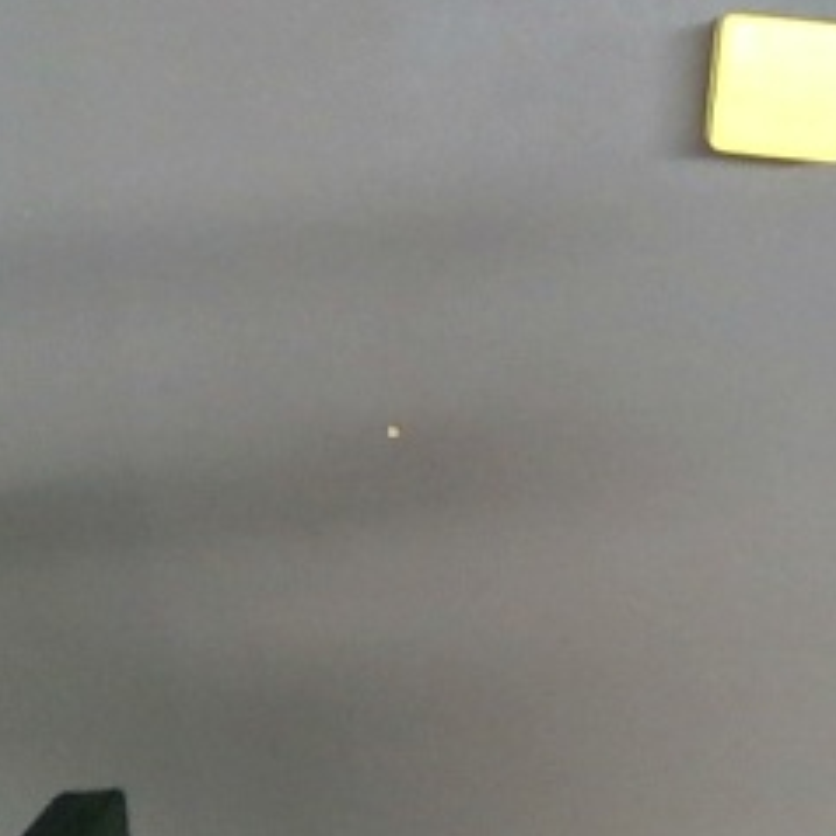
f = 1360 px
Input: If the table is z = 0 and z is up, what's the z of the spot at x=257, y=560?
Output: Roughly 0.00 metres.
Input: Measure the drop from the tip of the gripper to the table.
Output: Roughly 0.39 metres.
